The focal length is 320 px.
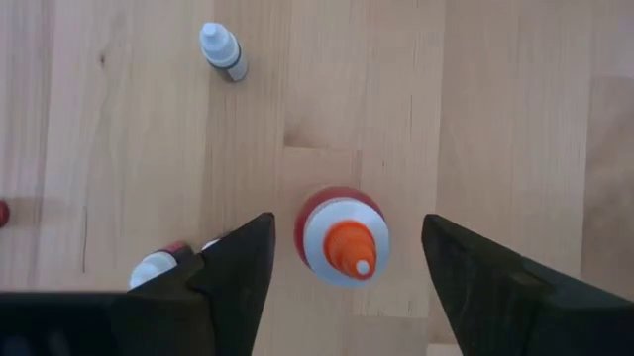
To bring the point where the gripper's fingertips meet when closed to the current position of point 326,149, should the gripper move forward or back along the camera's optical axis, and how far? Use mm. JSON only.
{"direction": "forward", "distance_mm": 76}

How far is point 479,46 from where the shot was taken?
0.189 meters

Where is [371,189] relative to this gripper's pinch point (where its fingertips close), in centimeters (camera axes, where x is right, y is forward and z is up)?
(2.2, 7.7, 1.2)

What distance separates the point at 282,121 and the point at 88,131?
11.0cm

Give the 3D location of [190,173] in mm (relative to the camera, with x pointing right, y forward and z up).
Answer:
(-72, 183, 3)

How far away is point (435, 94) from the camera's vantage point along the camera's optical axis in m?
0.188

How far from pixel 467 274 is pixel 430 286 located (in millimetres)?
118

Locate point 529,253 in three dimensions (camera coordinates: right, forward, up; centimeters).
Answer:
(12.7, 19.0, -4.5)

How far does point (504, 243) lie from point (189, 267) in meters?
0.186

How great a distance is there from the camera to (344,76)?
186mm

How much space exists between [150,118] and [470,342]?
18.4 cm

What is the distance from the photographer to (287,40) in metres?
0.185

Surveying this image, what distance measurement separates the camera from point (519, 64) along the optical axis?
0.189 m

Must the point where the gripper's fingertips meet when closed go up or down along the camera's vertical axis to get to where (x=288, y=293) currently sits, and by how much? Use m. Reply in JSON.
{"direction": "down", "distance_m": 0.047}

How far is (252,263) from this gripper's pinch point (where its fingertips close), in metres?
0.039

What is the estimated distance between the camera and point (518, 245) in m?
0.189

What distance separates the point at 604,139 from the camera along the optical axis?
0.627ft

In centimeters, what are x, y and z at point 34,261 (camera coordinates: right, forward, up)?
(-16.0, 18.0, -4.7)

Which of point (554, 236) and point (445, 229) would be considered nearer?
point (445, 229)

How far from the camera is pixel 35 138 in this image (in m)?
0.180

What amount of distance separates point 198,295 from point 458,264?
2.52 inches

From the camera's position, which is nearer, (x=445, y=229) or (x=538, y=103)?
(x=445, y=229)

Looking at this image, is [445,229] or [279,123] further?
[279,123]

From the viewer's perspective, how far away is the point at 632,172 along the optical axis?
0.629ft

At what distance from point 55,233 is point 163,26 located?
0.438ft
